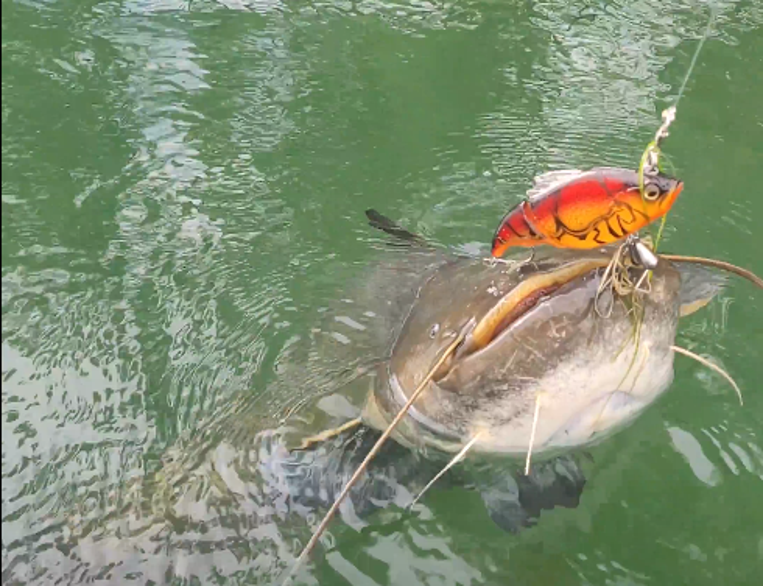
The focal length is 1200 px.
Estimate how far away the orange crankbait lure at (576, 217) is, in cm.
75.8
